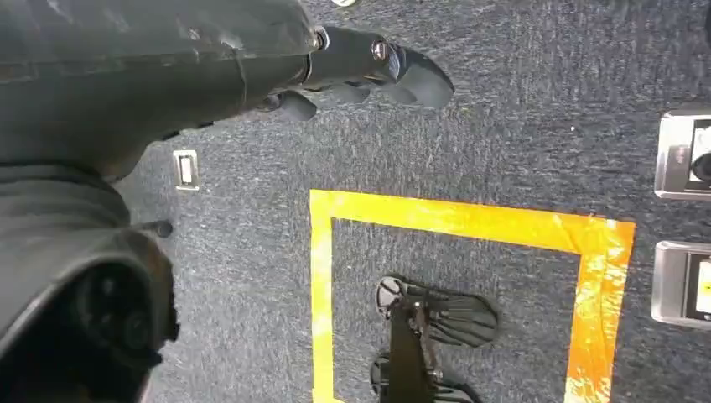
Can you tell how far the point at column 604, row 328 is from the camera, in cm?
Maybe 51.0 cm.
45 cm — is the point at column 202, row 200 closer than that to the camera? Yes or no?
No
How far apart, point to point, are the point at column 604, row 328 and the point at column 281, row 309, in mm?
652 mm or so.
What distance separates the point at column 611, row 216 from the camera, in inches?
Depth: 19.3 in.
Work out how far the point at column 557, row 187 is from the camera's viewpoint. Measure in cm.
52.3 cm.
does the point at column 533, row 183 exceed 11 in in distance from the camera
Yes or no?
Yes
